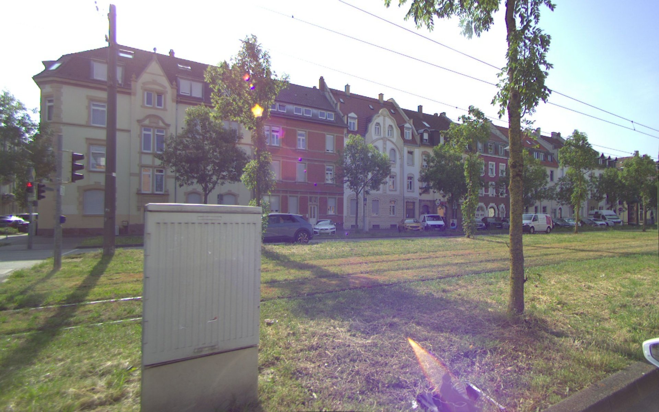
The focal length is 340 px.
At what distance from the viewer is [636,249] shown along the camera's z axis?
14221mm

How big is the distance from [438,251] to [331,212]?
2652cm

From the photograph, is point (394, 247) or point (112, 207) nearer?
point (112, 207)

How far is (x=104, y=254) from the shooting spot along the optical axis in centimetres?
1109

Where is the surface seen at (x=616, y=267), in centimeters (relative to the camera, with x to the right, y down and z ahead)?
(759, 153, 901)

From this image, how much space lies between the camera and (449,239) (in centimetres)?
1816

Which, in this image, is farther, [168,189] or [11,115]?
[168,189]

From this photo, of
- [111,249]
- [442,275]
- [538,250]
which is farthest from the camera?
[538,250]

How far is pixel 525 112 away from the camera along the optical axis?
13.9 feet

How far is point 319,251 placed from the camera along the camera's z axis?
12898 mm

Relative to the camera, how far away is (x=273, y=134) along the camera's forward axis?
119ft

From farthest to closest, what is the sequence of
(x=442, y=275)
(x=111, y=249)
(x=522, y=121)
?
(x=111, y=249) → (x=442, y=275) → (x=522, y=121)

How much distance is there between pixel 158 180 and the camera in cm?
3059

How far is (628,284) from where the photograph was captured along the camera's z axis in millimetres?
6651

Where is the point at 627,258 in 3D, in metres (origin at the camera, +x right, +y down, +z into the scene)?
(9.40, 1.53, 10.76)

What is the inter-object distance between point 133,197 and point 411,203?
110ft

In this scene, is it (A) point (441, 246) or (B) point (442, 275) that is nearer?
(B) point (442, 275)

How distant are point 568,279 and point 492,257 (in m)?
4.40

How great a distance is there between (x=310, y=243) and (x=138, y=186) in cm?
2159

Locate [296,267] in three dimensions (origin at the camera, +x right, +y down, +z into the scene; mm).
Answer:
(-989, 1567, 9268)

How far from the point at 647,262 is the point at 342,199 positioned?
31.9m

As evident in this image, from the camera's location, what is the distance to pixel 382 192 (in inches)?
1704

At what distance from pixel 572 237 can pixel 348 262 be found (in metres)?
18.2
